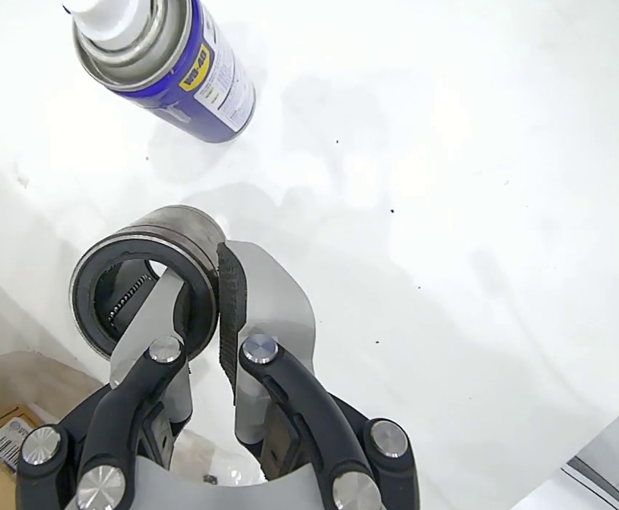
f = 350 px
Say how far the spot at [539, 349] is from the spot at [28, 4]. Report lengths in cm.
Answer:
Roughly 37.3 centimetres.
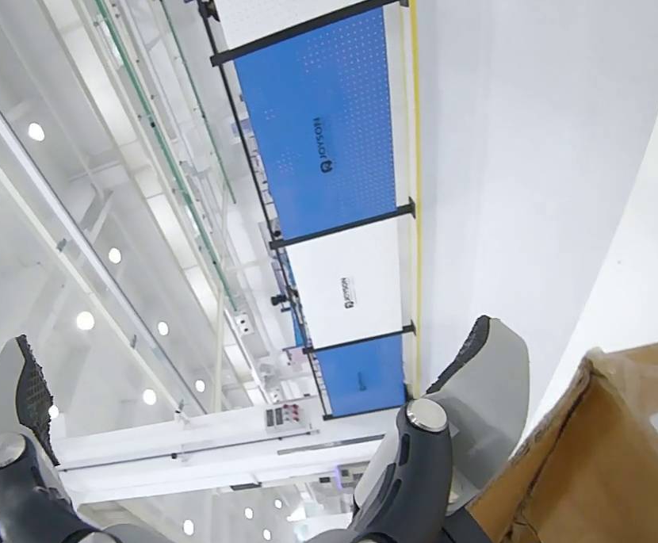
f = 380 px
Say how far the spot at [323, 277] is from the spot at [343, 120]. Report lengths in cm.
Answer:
Roughly 136.4 centimetres.
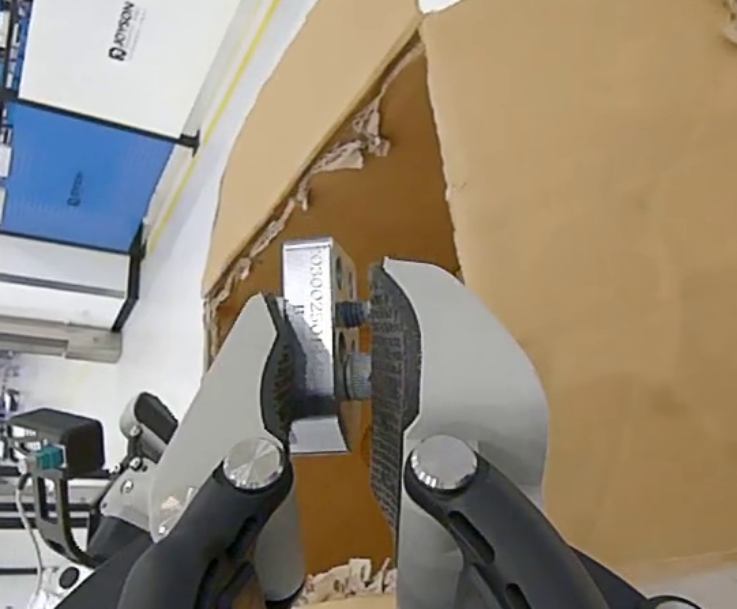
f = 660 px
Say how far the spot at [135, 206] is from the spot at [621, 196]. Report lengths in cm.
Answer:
Roughly 486.0 centimetres.
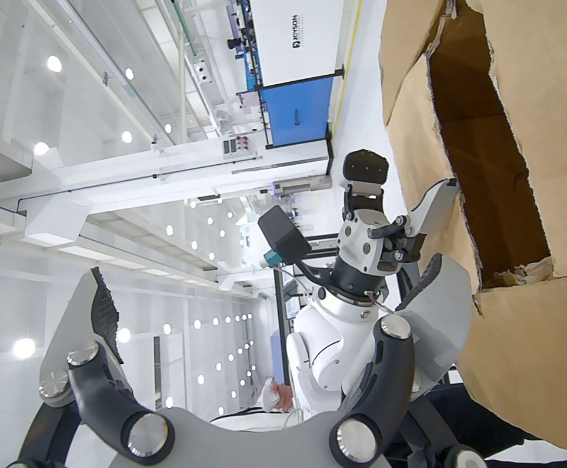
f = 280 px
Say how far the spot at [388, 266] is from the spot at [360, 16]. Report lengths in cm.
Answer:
Roughly 313.4 centimetres.
